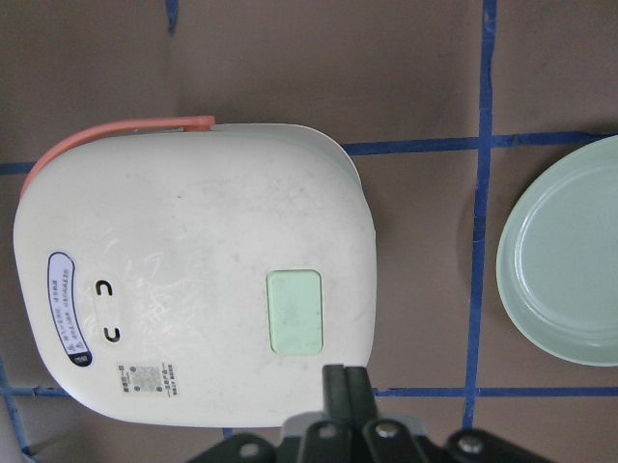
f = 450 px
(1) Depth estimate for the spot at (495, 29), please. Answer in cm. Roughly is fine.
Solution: Around 34 cm.
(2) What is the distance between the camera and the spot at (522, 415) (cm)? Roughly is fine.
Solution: Approximately 43 cm.
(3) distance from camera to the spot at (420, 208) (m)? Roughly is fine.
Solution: Around 0.38 m.
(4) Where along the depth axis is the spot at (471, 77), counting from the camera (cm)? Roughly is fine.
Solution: It's 35 cm away.
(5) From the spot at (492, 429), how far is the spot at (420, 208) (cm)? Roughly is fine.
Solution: It comes to 24 cm.
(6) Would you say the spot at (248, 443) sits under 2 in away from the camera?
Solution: No.
